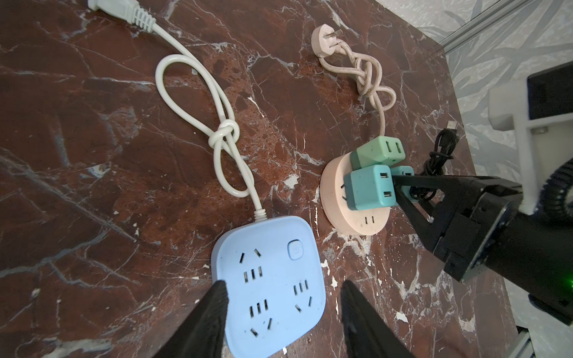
<question>please estimate depth for the spot at [321, 131]
Measure in centimeters. Round it.</question>
<answer>28 cm</answer>
<question>Find the depth of the spot at [355, 233]. Measure in centimeters. Round it.</question>
<answer>24 cm</answer>
<question>Length of the straight line joining the spot at [321, 131] and the spot at [520, 77] in centimeters? Round it.</question>
<answer>59 cm</answer>
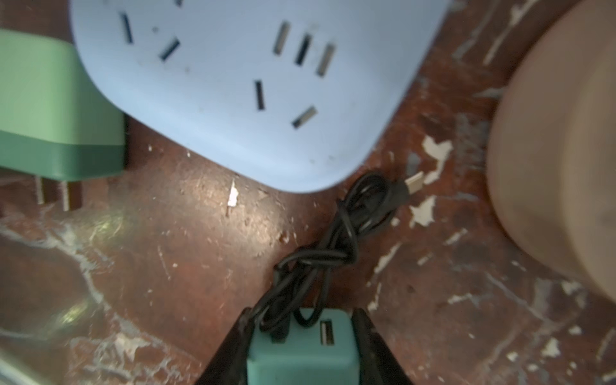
<question>please estimate depth for the spot at [205, 122]
Measure in centimeters. Round it.</question>
<answer>6 cm</answer>
<question>Find the depth of the spot at [302, 210]. Measure in centimeters. Round it.</question>
<answer>10 cm</answer>
<question>Length of the straight line joining the spot at [61, 345] and the spot at [160, 275] in centimeters? Round it.</question>
<answer>9 cm</answer>
